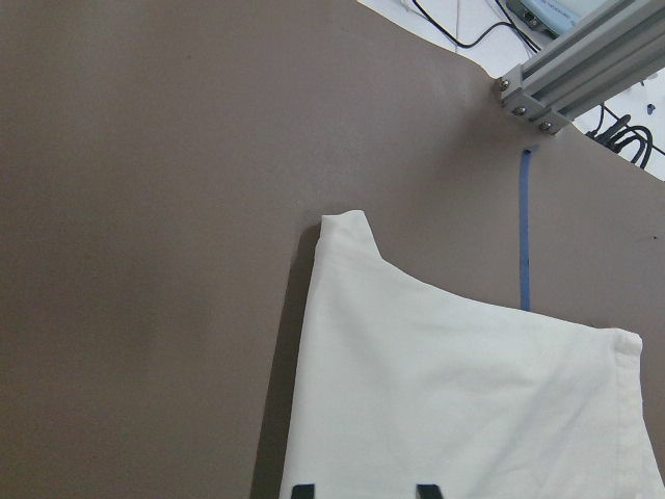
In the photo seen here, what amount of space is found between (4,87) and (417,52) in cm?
28.4

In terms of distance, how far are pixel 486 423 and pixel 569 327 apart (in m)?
0.119

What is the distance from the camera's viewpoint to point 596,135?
25.07 inches

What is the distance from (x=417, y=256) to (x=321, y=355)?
0.101 metres

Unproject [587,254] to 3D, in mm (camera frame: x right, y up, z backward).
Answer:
(221, -2, -419)

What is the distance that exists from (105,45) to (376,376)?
24.0 cm

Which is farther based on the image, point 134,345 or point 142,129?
point 142,129

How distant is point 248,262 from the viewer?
26.8 cm

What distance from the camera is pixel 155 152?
260 millimetres

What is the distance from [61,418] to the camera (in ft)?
0.677

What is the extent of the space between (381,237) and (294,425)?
131mm

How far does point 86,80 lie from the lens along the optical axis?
253 mm

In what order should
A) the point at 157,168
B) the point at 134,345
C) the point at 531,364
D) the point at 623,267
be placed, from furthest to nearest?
the point at 623,267 → the point at 531,364 → the point at 157,168 → the point at 134,345

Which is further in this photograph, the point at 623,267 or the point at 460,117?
the point at 623,267

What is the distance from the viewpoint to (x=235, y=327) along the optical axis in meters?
0.254

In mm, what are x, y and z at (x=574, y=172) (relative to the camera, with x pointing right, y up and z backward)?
(222, 74, -444)

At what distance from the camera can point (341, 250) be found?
297 millimetres

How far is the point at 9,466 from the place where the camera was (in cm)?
19.3

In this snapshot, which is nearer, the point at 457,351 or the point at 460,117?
the point at 457,351

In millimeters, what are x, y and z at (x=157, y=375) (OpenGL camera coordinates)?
(-83, -58, -229)

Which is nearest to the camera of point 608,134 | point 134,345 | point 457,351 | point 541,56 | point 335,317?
point 134,345

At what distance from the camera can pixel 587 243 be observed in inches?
16.66

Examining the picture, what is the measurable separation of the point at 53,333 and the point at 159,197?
0.083 m
